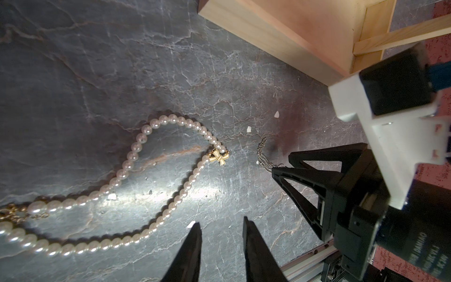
Where is the gold bow clasp relative to my fingertips, in my own frame in centimeters? left: 0.9, up: 0.1, forward: 7.6
